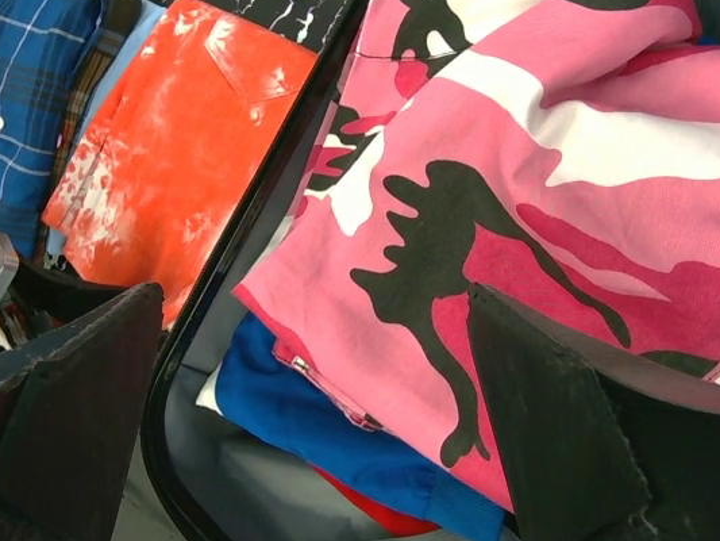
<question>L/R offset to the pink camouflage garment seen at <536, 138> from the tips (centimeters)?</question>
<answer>Right: 10.4 centimeters</answer>
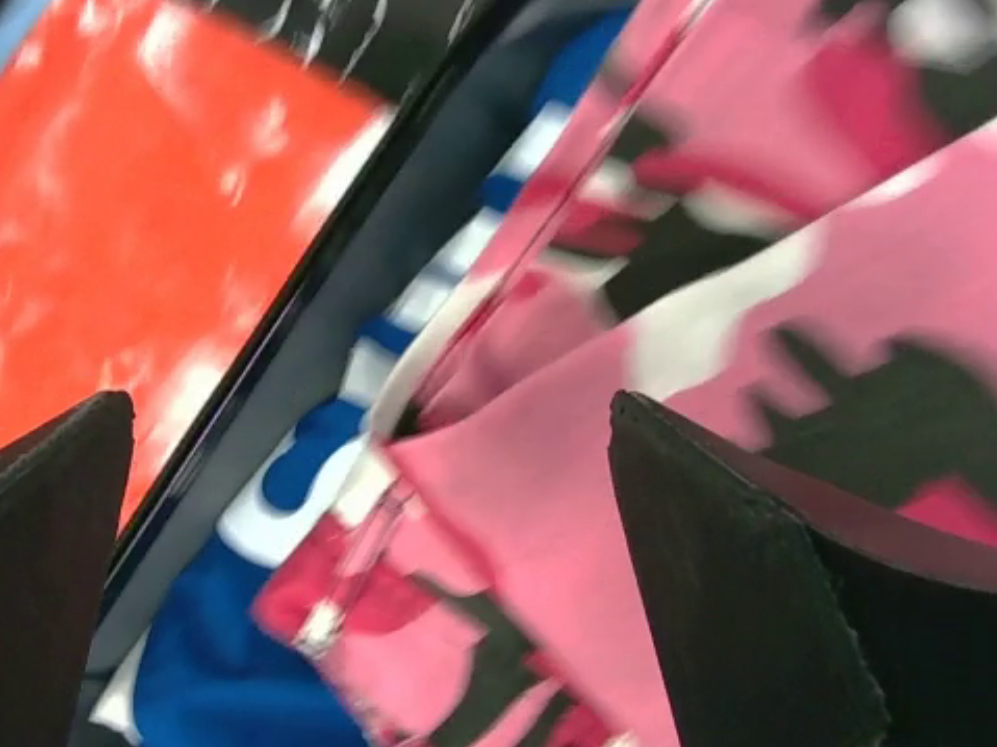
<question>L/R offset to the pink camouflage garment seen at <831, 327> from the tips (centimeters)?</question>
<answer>Right: 11.1 centimeters</answer>
